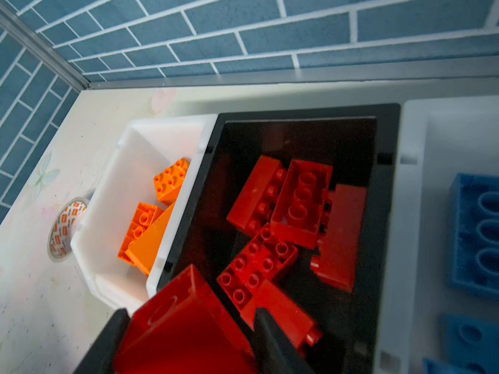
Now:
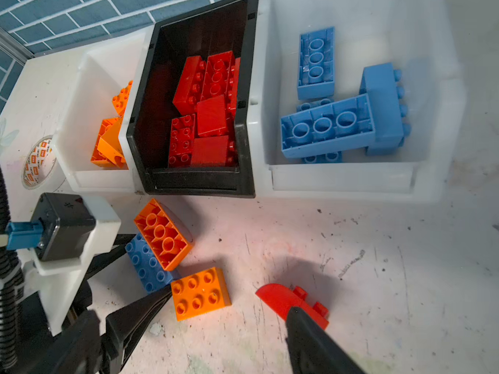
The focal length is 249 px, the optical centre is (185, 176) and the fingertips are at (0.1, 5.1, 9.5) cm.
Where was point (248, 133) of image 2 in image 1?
out of view
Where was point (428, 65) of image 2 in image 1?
out of view
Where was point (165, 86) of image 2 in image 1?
[221, 195]
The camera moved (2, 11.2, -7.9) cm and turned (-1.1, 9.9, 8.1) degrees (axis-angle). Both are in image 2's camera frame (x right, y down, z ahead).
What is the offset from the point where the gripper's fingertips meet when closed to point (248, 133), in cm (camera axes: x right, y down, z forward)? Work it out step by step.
In image 1: out of view, so can't triangulate
Depth ~ 19.6 cm
Right of the camera ~ 5.0 cm
Down from the camera ~ -3.2 cm
Offset = (right, down, depth) - fingertips = (5.0, -3.2, 19.6) - (0.1, 5.1, 9.5) = (4.9, -8.3, 10.1) cm
Would the fingertips close on that exact spot? no
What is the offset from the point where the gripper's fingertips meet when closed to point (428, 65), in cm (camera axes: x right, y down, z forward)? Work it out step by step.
In image 1: out of view, so can't triangulate
Depth ~ 15.9 cm
Right of the camera ~ 15.6 cm
Down from the camera ~ -6.7 cm
Offset = (right, down, depth) - fingertips = (15.6, -6.7, 15.9) - (0.1, 5.1, 9.5) = (15.5, -11.8, 6.4) cm
Would the fingertips close on that exact spot? no
